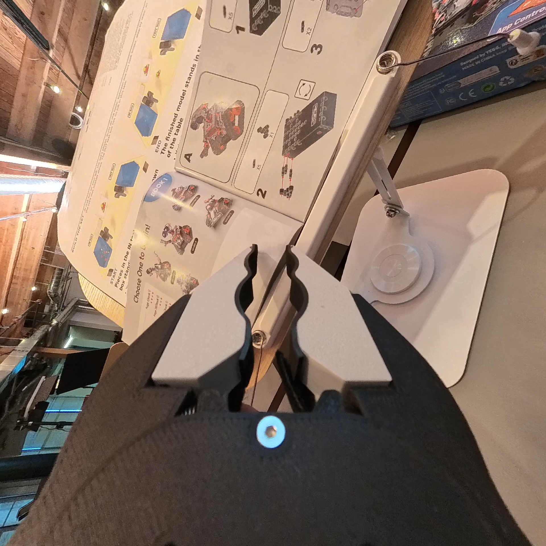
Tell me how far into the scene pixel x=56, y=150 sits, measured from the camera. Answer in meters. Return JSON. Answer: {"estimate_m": 4.659}
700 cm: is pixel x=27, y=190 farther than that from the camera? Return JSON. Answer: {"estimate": false}
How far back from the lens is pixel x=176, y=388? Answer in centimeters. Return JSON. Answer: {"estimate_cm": 6.2}
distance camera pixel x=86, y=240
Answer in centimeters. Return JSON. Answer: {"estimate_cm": 23.8}
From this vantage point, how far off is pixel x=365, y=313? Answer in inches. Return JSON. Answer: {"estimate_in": 3.3}
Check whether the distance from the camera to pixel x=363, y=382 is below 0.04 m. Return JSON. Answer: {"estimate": false}
